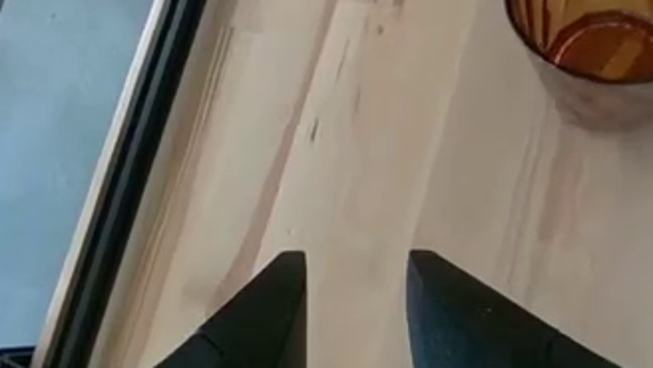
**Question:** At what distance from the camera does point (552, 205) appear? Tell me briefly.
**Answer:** About 0.345 metres.

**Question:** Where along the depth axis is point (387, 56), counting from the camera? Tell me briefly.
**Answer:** It's roughly 0.394 metres from the lens.

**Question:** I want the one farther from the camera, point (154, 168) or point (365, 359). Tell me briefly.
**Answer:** Point (154, 168), it's more distant.

